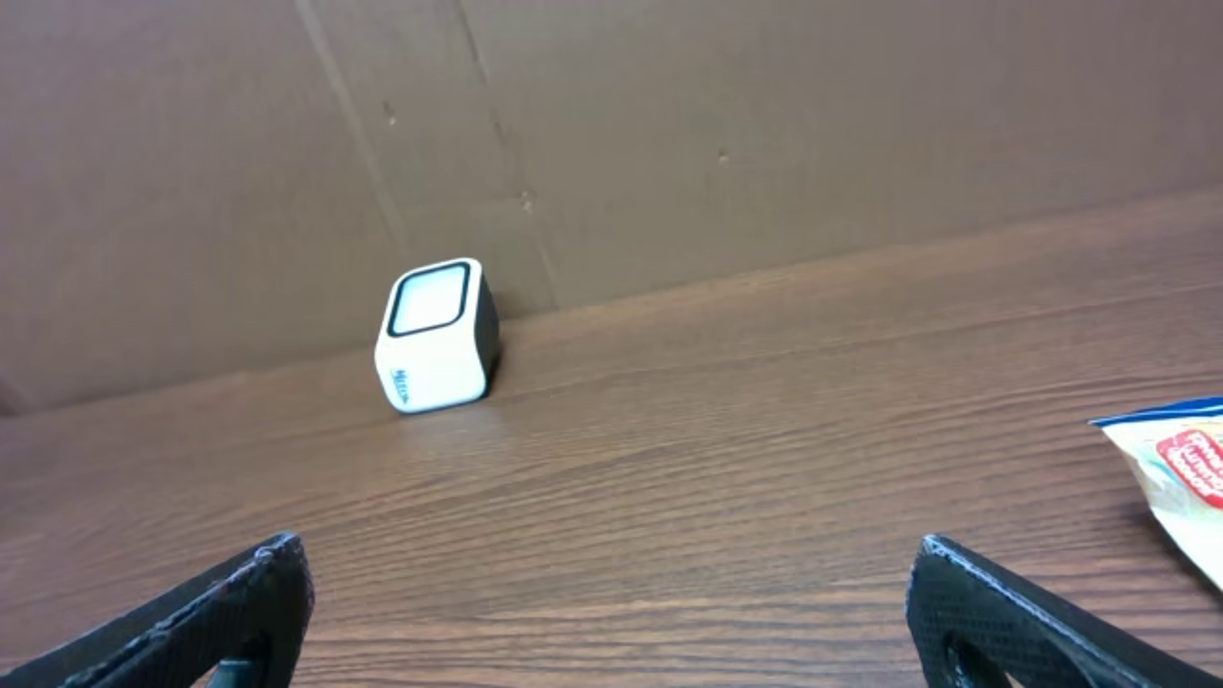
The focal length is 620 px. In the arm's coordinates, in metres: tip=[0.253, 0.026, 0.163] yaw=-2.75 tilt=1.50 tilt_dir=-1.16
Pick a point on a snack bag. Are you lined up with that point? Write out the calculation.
Snack bag: pixel (1170, 436)
Where the gripper would land if it went straight down: below the picture
Error right in the picture: about 0.197 m
Error up in the picture: about 0.131 m
Picture right, in the arm's axes = (cos(yaw), sin(yaw)) = (cos(-2.75), sin(-2.75)) = (-0.924, -0.382)
Picture up, in the arm's axes = (-sin(yaw), cos(yaw)) = (0.382, -0.924)
Move = error right * picture right + error up * picture up = 0.197 * (-0.924, -0.382) + 0.131 * (0.382, -0.924) = (-0.132, -0.196) m
Target = tip + move = (0.253, 0.026) + (-0.132, -0.196) = (0.121, -0.170) m
Length of the move = sqrt((-0.132)^2 + (-0.196)^2) = 0.236 m
Lined up (within 0.02 m)? 0.236 >= 0.02, so no
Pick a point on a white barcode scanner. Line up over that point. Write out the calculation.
White barcode scanner: pixel (440, 344)
Where the gripper would land if it went straight down: below the picture
Error right in the picture: about -0.175 m
Error up in the picture: about 0.372 m
Picture right, in the arm's axes = (cos(yaw), sin(yaw)) = (cos(-2.75), sin(-2.75)) = (-0.924, -0.382)
Picture up, in the arm's axes = (-sin(yaw), cos(yaw)) = (0.382, -0.924)
Move = error right * picture right + error up * picture up = -0.175 * (-0.924, -0.382) + 0.372 * (0.382, -0.924) = (0.304, -0.277) m
Target = tip + move = (0.253, 0.026) + (0.304, -0.277) = (0.557, -0.251) m
Length of the move = sqrt(0.304^2 + (-0.277)^2) = 0.411 m
Lined up before the move (within 0.02 m)? 0.411 >= 0.02, so no
